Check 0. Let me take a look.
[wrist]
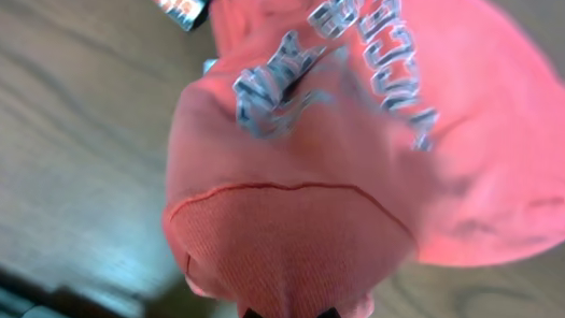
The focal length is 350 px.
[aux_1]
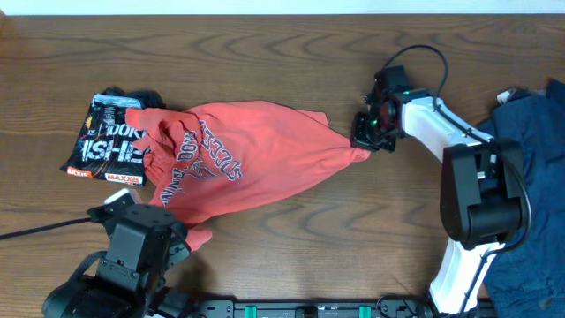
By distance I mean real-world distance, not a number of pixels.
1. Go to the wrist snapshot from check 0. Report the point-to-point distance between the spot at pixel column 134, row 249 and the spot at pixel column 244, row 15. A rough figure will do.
223 mm
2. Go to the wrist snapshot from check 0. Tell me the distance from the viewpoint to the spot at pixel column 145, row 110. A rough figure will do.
312 mm
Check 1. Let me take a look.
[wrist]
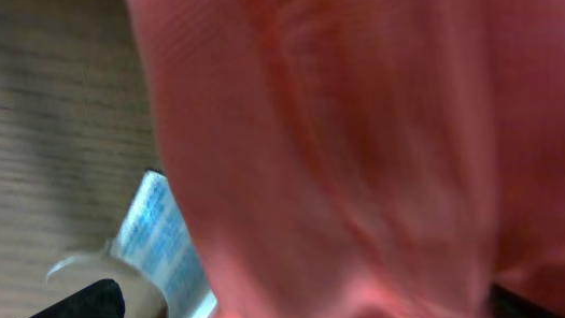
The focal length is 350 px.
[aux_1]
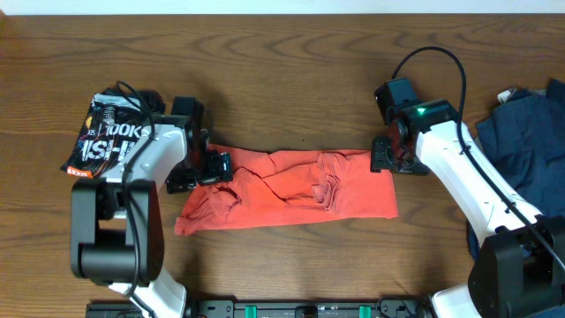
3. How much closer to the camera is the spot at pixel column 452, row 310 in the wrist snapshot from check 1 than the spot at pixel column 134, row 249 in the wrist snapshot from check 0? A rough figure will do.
202 mm
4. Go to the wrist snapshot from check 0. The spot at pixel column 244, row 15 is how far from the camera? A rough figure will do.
310 mm
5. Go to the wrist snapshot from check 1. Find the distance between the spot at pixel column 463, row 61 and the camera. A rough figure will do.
75 mm
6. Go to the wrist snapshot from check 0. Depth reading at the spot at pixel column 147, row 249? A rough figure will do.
298 mm
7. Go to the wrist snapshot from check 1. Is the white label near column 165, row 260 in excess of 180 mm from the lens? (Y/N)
N
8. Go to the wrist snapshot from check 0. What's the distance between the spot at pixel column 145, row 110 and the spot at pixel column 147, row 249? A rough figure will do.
122 mm
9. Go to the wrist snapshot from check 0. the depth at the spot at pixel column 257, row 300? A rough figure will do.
77 mm
